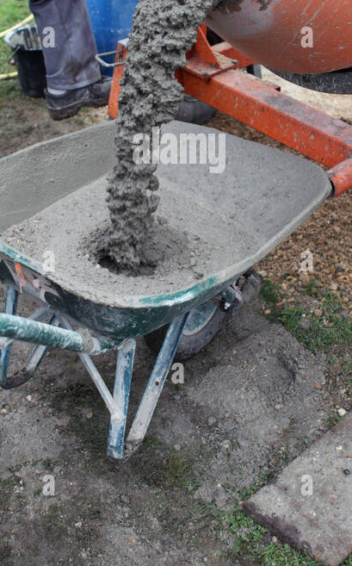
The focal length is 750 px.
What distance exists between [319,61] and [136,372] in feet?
4.23

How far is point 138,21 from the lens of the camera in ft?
6.56

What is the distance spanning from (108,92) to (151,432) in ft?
6.84

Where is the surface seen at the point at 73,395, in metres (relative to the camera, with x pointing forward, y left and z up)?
(2.67, 0.36, -0.38)

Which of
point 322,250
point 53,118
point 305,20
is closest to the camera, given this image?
point 305,20

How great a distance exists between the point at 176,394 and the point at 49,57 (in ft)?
6.34

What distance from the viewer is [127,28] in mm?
4100

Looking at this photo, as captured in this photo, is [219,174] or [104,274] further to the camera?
[219,174]

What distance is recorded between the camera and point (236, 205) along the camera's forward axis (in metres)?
2.57

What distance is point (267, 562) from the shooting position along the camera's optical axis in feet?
7.17

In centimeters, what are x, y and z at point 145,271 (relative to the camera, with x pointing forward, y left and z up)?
(221, 9, 4)

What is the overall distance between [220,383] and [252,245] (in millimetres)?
583

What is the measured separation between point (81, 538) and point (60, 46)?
236 centimetres

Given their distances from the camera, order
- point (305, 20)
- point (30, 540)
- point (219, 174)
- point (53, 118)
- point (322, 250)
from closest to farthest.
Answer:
point (305, 20) → point (30, 540) → point (219, 174) → point (322, 250) → point (53, 118)

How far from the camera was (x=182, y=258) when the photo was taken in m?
2.27

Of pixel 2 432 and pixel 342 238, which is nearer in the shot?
pixel 2 432

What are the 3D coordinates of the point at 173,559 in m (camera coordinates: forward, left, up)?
(2.20, 0.01, -0.76)

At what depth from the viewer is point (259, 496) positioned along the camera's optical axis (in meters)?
2.33

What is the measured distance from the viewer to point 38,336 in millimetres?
1787

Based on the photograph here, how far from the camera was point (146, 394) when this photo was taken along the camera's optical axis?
2295 mm

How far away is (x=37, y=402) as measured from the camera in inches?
104

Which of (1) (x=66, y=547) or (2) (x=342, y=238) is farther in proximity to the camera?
(2) (x=342, y=238)

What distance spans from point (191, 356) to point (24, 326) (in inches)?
43.8
